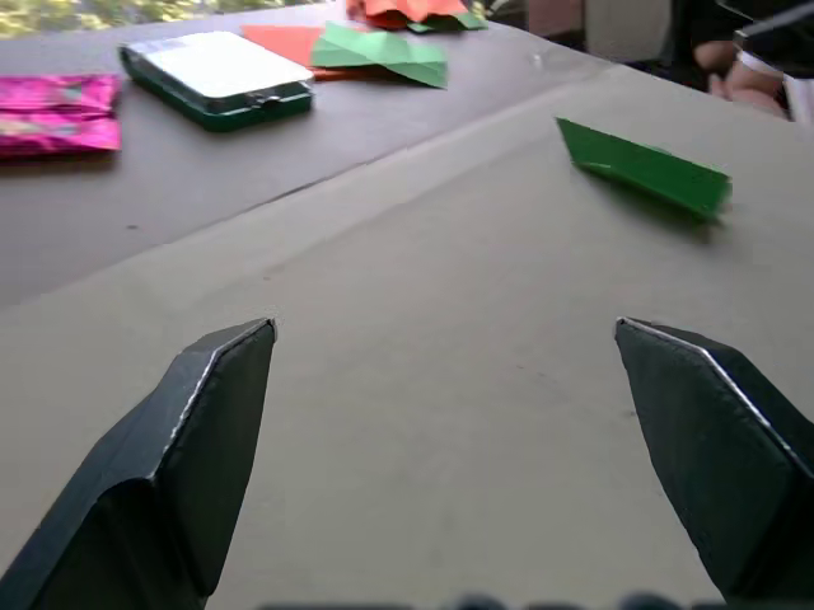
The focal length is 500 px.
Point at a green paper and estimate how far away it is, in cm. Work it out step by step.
Location: (642, 165)
Edges: (565, 141), (724, 200)
Span in the image = sqrt((724 - 565)^2 + (200 - 141)^2) = 170 px
True span ≈ 12.9 cm
Distance = focal length * true span / span in the image = 500 * 12.9 / 170 = 37.9 cm
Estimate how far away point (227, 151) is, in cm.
38.0
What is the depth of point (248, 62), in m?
0.44
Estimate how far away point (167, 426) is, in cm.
6.3
